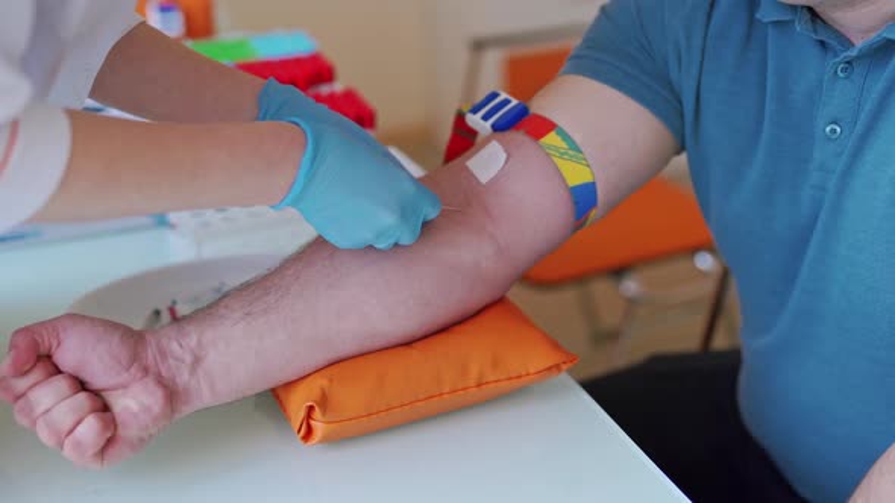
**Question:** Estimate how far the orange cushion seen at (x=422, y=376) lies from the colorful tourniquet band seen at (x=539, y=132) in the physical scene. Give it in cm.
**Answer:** 26.6 cm.

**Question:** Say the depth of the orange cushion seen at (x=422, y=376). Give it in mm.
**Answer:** 953 mm.

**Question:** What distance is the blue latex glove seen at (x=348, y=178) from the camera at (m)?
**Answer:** 0.957 m.

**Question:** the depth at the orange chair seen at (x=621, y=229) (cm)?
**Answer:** 179.0 cm.

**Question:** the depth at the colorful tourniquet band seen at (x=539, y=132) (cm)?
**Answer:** 112.4 cm.

